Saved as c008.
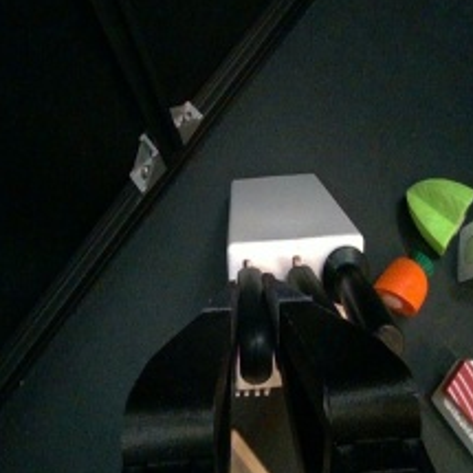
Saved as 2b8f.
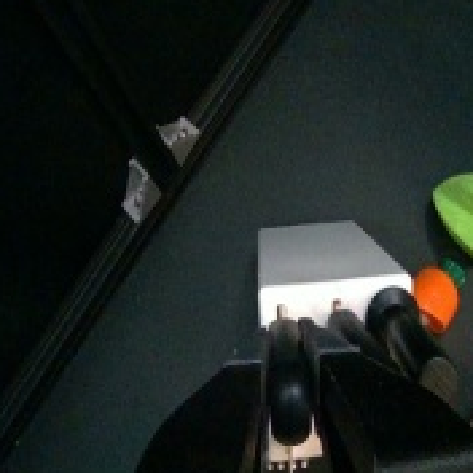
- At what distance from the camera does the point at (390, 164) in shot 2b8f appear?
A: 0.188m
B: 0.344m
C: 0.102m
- B
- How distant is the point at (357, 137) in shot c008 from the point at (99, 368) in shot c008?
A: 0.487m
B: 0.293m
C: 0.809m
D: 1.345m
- B
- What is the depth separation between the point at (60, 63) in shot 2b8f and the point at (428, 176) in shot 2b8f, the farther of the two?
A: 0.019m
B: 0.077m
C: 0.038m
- B
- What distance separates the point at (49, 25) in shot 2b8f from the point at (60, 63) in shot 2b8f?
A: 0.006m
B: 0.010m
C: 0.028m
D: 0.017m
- C
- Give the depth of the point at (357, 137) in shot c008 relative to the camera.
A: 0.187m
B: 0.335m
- B
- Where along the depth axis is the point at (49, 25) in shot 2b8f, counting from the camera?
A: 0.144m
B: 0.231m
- B
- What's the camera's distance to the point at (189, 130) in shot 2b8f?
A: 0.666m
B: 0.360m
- B
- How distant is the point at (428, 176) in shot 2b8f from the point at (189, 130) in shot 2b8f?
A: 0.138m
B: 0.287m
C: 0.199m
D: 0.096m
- C
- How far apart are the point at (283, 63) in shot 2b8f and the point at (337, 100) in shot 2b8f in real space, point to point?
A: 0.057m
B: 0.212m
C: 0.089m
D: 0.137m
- A
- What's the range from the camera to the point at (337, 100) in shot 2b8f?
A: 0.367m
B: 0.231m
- A
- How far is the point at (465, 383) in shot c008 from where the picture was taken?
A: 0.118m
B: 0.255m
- B
